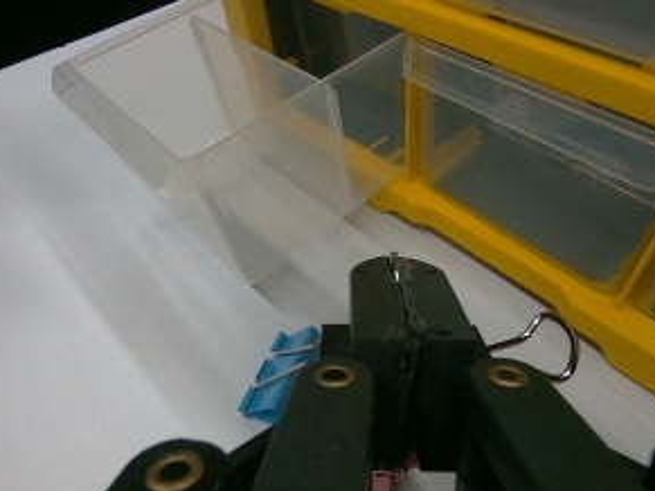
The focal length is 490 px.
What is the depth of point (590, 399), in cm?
20.8
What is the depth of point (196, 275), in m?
0.270
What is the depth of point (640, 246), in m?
0.184
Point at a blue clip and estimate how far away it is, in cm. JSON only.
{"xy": [295, 350], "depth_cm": 21.0}
